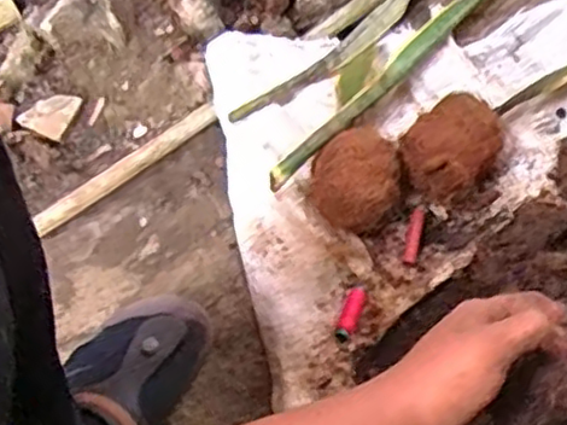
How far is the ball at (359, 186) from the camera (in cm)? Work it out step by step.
Edges: (355, 127), (355, 234)
Actual span ≈ 10.4 cm
Span in pixels = 234 - 127 = 107 px
Focal length ≈ 770 px
Distance from the camera = focal length × actual span / span in pixels = 770 × 10.4 / 107 = 74.8 cm
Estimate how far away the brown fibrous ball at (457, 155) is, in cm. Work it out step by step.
Edges: (410, 184), (495, 111)
Actual span ≈ 11.0 cm
Span in pixels = √((495 - 410)² + (184 - 111)²) = 112 px
Distance from the camera = focal length × actual span / span in pixels = 770 × 11.0 / 112 = 75.6 cm
